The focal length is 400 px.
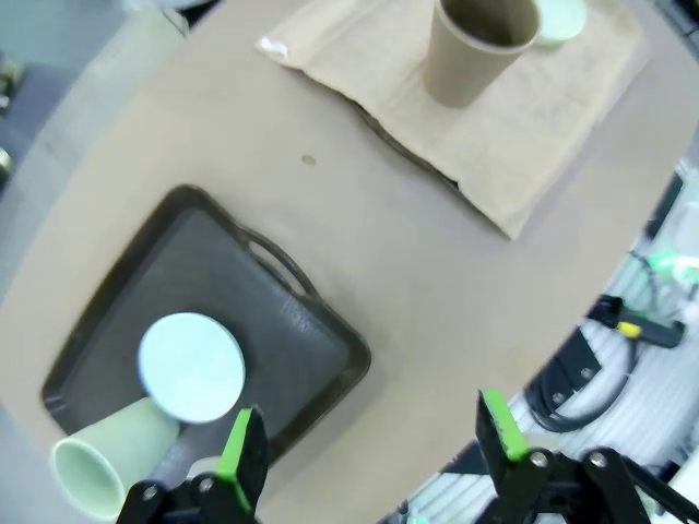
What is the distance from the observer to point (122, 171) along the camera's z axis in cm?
42.3

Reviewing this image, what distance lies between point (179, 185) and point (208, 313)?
0.145 metres

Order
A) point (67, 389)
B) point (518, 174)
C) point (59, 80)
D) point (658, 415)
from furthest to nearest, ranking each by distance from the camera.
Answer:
point (59, 80) → point (658, 415) → point (67, 389) → point (518, 174)

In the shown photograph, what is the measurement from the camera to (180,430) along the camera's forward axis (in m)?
0.431

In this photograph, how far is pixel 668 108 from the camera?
0.407m

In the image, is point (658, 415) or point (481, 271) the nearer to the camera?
point (481, 271)

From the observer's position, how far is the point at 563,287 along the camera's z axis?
421mm

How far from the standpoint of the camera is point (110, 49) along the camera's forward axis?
4.015 feet

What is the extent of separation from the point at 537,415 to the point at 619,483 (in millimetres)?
576

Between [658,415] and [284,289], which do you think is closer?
[284,289]

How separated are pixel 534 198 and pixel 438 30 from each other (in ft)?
0.691

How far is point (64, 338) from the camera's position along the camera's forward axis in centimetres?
43.2

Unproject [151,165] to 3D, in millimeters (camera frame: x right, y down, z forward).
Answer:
(-236, -123, 422)

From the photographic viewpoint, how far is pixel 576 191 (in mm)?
416

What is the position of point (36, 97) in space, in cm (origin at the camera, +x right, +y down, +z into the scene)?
(-137.1, -74.8, 123.1)

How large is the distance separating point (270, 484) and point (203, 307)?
233 millimetres

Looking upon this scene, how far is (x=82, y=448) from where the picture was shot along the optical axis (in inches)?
12.24

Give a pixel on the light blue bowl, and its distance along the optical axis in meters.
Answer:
(192, 367), 0.370 meters

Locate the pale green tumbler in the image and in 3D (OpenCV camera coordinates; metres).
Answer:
[108, 460], at (-0.209, 0.166, 0.272)
